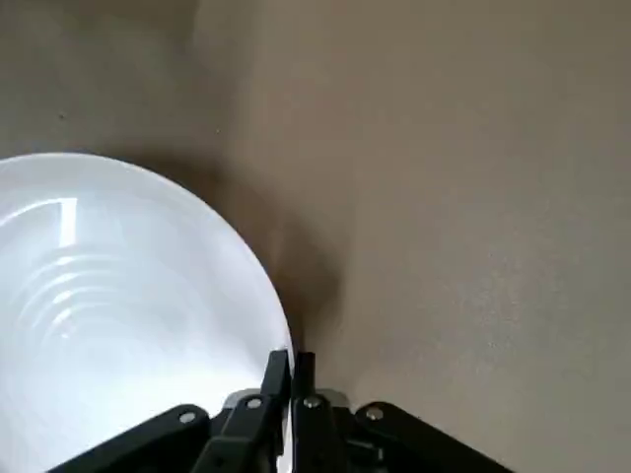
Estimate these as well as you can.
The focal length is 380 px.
The image puts the IKEA plate at x=119, y=306 at a depth of 6.6 in.
Between pixel x=85, y=102 and pixel x=530, y=198, the distance is 7.4 in.
A straight line from pixel x=390, y=29 to pixel x=545, y=373 would be 6.3 in long.
